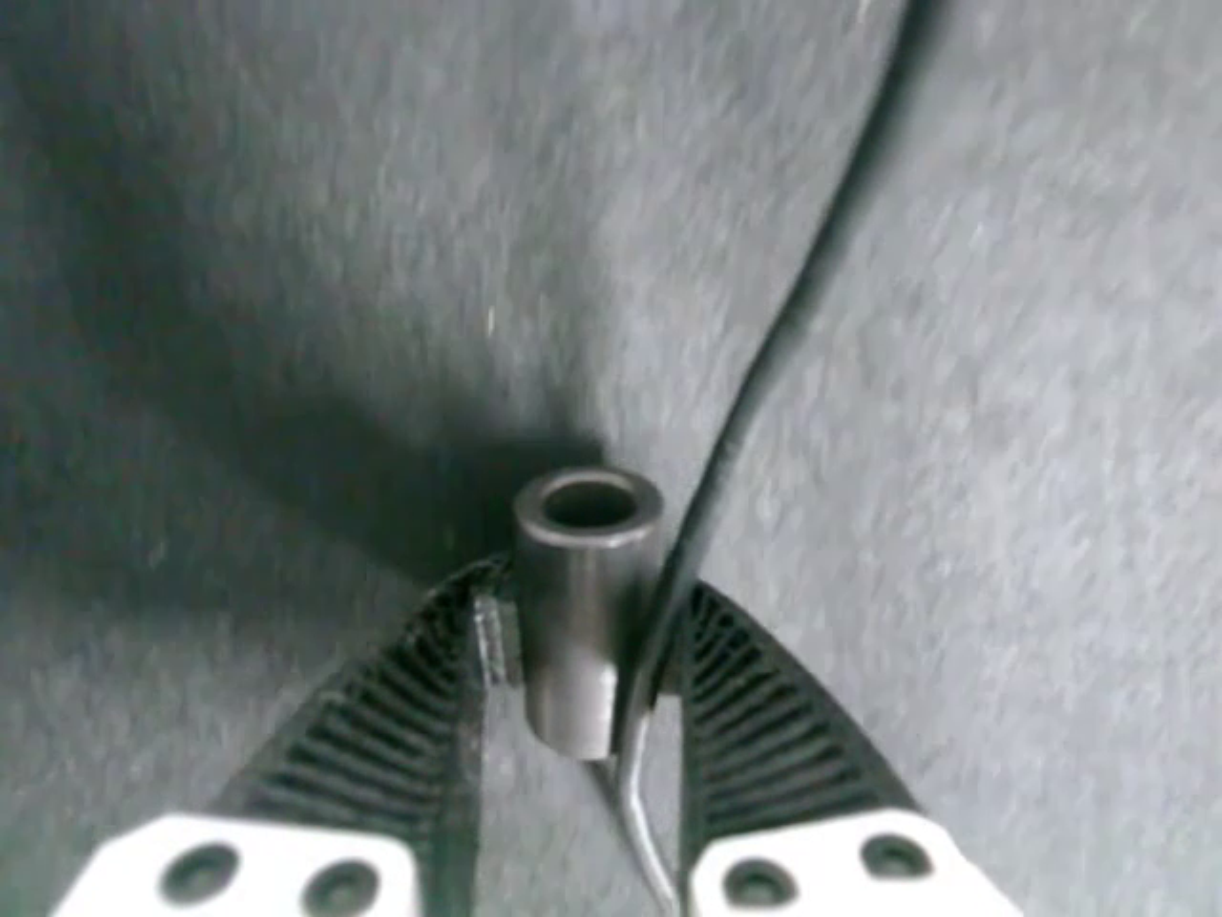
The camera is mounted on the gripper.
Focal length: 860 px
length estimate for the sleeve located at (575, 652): 4.1 cm
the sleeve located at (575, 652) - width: 1.6 cm
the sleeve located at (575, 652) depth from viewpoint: 11.1 cm
